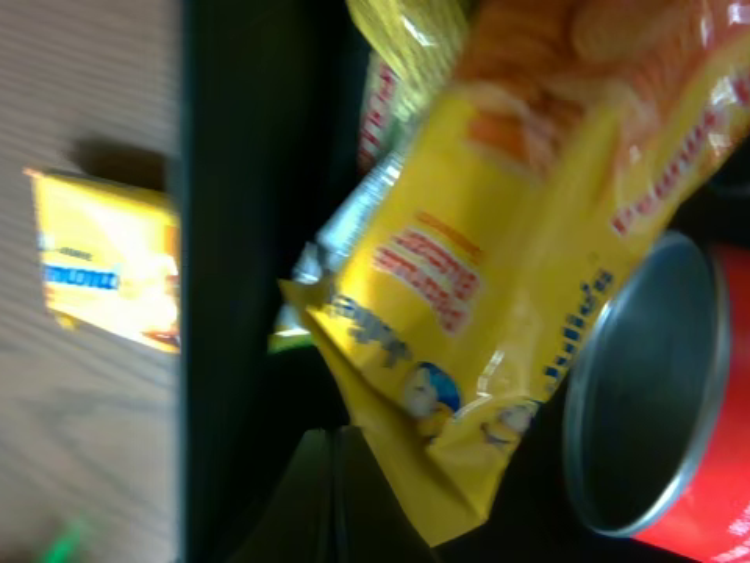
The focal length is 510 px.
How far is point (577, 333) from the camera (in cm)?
8.5
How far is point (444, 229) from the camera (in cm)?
8.5
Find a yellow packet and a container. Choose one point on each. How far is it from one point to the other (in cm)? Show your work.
Yellow packet: pixel (608, 94), depth ≈ 7.5 cm
Container: pixel (699, 408), depth ≈ 8.3 cm
Gap in the image plane ≈ 5.3 cm
Depth gap = 8.3 - 7.5 = 0.8 cm
Total distance = √(gap in the image plane² + depth gap²) = √(5.3² + 0.8²) = 5.4 cm
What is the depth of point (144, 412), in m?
0.216
